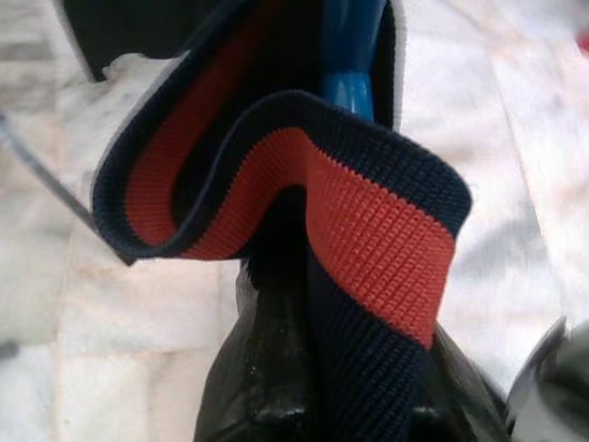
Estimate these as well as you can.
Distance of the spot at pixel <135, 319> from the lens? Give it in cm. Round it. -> 75
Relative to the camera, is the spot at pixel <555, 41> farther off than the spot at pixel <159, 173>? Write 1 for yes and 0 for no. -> 1
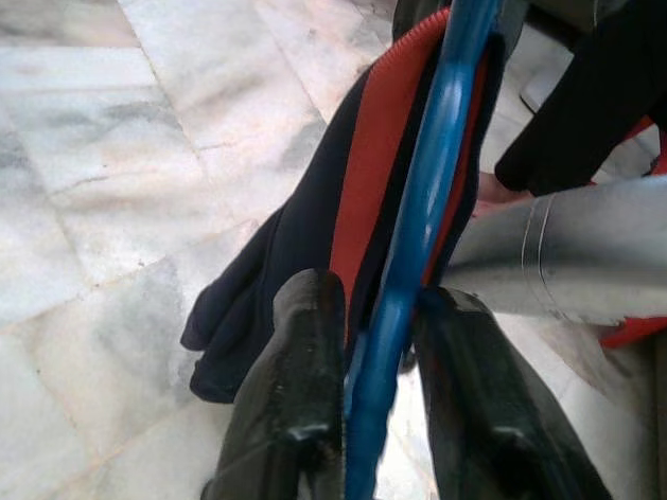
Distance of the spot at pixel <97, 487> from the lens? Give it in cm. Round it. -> 62
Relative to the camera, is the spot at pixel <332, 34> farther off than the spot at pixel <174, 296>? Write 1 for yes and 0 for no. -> 1
